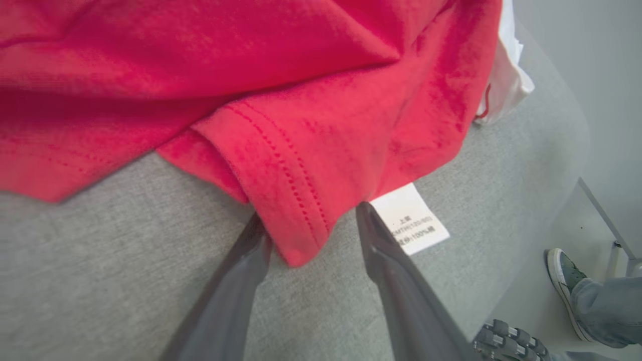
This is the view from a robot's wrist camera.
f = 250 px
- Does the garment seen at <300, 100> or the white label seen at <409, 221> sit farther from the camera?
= white label
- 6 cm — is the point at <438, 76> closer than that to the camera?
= No.
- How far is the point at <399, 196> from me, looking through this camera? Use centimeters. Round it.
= 12
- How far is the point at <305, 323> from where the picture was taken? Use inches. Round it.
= 4
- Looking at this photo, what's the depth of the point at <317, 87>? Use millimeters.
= 91
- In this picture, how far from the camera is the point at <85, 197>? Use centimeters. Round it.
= 8
